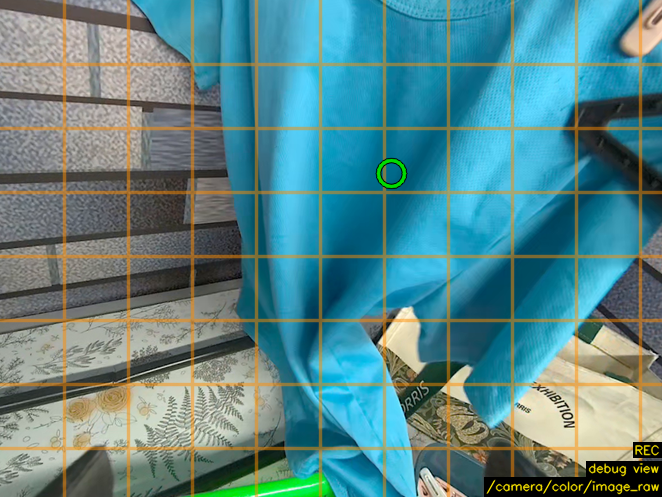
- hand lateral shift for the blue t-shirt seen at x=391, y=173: Right 7.7 centimeters.
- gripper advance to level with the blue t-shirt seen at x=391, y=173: 22.8 centimeters.
